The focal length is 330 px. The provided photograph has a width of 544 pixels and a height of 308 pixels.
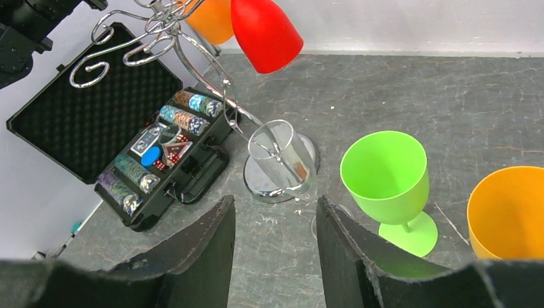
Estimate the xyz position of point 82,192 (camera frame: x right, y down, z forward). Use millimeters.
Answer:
(-488, 100, 860)

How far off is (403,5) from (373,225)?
406 mm

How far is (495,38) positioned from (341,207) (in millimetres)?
391

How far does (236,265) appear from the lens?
0.531m

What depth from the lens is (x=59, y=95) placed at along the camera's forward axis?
73.2 cm

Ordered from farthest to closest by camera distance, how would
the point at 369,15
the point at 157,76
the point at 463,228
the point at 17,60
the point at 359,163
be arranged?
the point at 157,76 → the point at 369,15 → the point at 17,60 → the point at 463,228 → the point at 359,163

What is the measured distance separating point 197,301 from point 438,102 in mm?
565

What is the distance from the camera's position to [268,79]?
803mm

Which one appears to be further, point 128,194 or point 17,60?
point 128,194

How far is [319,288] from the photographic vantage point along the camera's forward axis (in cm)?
44.8

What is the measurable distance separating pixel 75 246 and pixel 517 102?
2.952 ft

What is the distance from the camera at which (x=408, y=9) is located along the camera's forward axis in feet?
1.980

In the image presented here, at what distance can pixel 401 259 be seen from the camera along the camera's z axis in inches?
3.00

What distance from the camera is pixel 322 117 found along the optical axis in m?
0.645

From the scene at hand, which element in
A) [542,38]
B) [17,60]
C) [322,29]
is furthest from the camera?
[322,29]

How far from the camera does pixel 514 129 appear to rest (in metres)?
0.458

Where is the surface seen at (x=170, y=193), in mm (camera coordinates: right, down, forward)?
(-200, 79, 664)

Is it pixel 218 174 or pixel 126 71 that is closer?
pixel 218 174

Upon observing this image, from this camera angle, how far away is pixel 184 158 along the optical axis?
0.674 m

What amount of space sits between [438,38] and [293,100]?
0.299 metres

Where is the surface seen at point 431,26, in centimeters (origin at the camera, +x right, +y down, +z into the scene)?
(29.1, -23.2, 60.4)

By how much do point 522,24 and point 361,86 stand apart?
26.5 cm

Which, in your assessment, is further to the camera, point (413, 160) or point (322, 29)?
point (322, 29)
